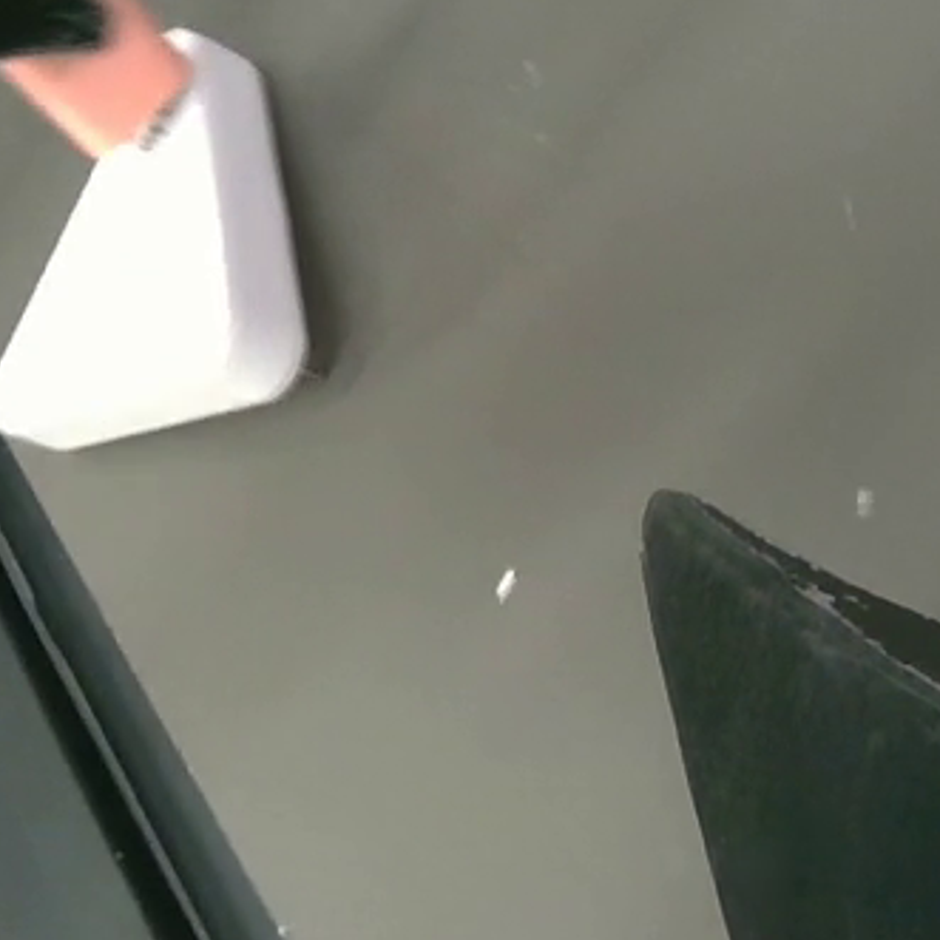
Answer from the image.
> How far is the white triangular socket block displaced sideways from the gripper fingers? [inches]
2.0 inches to the left
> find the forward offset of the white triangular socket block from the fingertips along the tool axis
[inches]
about 5.7 inches
